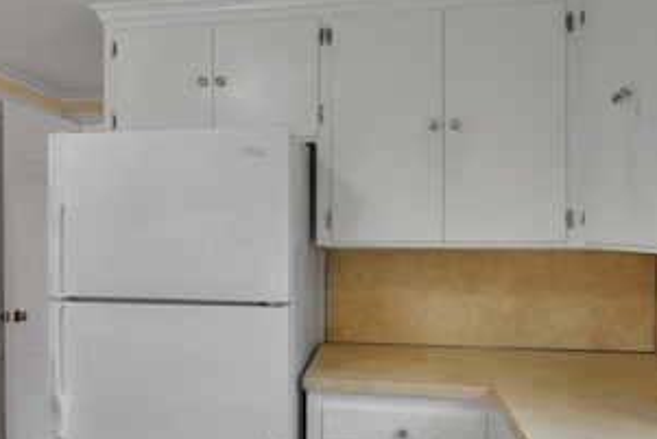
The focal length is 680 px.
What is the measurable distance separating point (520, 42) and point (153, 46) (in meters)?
1.32

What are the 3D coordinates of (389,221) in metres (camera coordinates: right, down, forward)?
(0.21, 0.01, 2.52)

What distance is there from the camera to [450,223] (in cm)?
251

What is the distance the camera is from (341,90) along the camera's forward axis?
2.53m

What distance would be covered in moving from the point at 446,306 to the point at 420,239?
441mm

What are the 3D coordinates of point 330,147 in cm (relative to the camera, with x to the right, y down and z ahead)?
(-1, -26, 253)

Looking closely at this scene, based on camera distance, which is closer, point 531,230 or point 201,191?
point 201,191

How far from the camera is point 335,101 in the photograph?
254 centimetres

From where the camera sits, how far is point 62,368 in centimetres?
206

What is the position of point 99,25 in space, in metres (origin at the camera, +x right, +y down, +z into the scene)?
(-0.96, -0.81, 2.73)

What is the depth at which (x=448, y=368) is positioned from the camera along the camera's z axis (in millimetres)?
2352

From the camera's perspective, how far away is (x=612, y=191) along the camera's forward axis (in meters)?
2.10

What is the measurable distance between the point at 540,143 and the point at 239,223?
44.3 inches

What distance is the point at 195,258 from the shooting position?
203 centimetres

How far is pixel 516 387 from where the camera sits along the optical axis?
82.5 inches

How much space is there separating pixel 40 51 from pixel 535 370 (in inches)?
99.7

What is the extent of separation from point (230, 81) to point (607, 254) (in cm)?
159

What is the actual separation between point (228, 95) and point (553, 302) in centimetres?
150

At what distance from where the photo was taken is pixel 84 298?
206 cm

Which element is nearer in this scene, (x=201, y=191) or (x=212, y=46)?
(x=201, y=191)
